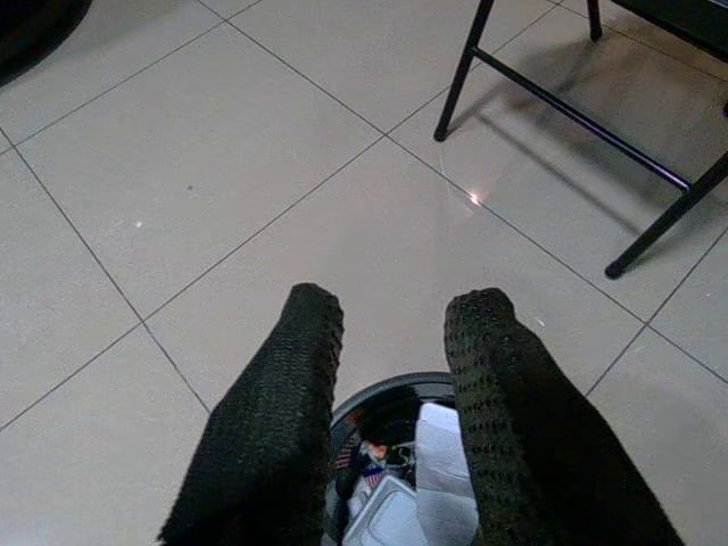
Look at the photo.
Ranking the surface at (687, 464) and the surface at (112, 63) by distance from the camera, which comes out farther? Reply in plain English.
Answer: Comparing the surface at (112, 63) and the surface at (687, 464), the more distant object is the surface at (112, 63).
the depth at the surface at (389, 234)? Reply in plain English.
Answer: The estimated depth of the surface at (389, 234) from the camera is 30.0 inches.
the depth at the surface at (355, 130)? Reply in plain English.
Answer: The depth of the surface at (355, 130) is 34.2 inches.
